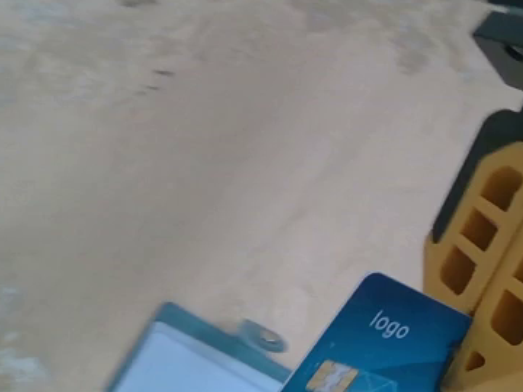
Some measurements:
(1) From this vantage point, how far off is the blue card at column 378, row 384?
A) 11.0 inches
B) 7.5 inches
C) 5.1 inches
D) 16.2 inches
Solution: C
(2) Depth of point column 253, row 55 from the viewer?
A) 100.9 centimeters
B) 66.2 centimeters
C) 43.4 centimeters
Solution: C
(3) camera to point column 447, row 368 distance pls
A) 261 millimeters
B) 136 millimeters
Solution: B
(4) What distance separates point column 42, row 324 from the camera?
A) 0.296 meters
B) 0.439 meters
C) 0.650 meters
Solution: A
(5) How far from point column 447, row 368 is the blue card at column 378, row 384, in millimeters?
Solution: 19 millimeters
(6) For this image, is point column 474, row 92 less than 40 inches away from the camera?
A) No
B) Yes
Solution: B
